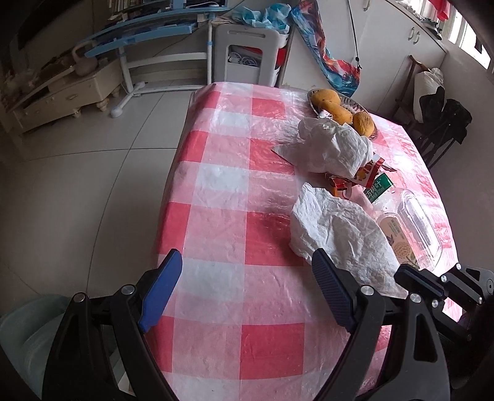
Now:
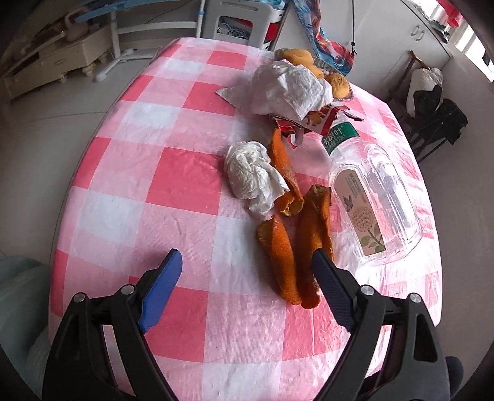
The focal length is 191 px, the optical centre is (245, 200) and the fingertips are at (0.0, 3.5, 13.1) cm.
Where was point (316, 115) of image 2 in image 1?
[362, 171]
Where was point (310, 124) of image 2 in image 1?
[357, 179]
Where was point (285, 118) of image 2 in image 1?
[338, 176]
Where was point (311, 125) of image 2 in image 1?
[357, 180]
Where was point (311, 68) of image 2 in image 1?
[344, 115]
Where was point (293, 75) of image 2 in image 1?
[342, 136]
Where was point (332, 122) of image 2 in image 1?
[375, 177]
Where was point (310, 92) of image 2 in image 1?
[358, 152]
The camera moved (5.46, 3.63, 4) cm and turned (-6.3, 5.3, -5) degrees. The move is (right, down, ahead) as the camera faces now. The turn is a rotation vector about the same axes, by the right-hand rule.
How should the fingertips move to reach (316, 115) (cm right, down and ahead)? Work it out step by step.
Match in image 1: (362, 171)
Lens distortion: too large to triangulate
Depth by eye ≈ 15.8 cm
Right of the camera ≈ 6.7 cm
Down from the camera ≈ -8.0 cm
Offset = (right, down, depth) − fingertips = (6.7, -8.0, 15.8) − (0.0, 3.5, 13.1) = (6.7, -11.5, 2.7) cm
Between the fingers? no
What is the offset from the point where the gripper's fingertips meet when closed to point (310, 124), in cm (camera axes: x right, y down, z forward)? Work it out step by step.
Match in image 1: (357, 179)
Lens distortion: too large to triangulate
Depth by eye ≈ 16.4 cm
Right of the camera ≈ 6.2 cm
Down from the camera ≈ -7.3 cm
Offset = (right, down, depth) − fingertips = (6.2, -7.3, 16.4) − (0.0, 3.5, 13.1) = (6.2, -10.8, 3.3) cm
Between the fingers? no
